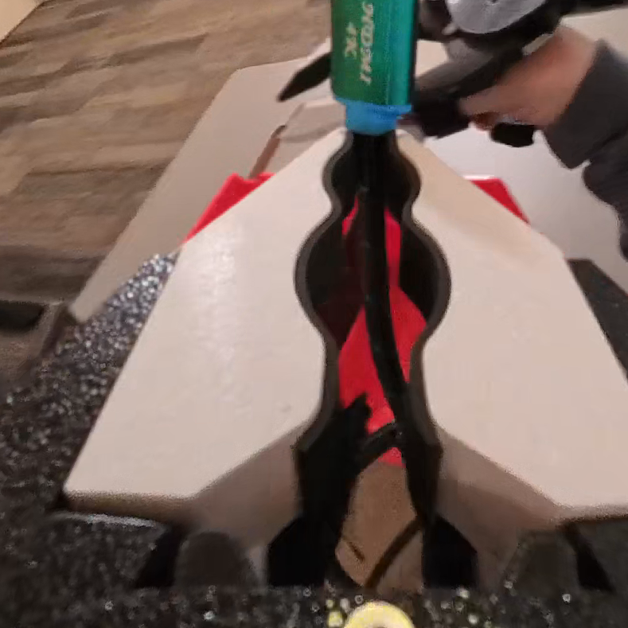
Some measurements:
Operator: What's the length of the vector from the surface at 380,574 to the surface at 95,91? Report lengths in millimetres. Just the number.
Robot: 3034
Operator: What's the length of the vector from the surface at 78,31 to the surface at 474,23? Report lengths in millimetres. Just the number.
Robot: 3953
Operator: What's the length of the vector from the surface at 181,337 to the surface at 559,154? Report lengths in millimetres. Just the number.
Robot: 297
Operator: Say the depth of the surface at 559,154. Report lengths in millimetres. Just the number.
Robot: 326
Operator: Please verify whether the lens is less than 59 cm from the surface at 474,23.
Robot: Yes
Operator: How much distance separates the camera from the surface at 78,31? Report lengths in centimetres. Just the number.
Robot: 362.1
